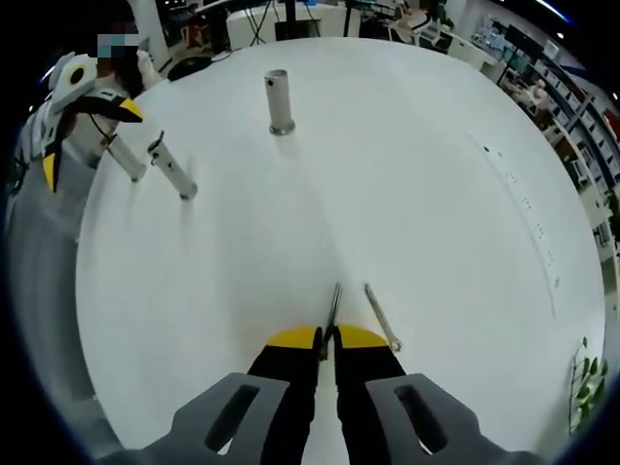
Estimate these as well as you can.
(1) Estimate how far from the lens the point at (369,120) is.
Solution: 19.8 centimeters, roughly.
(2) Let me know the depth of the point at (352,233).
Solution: Depth: 14.6 centimeters.
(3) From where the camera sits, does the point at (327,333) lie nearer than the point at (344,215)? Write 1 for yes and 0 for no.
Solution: 1
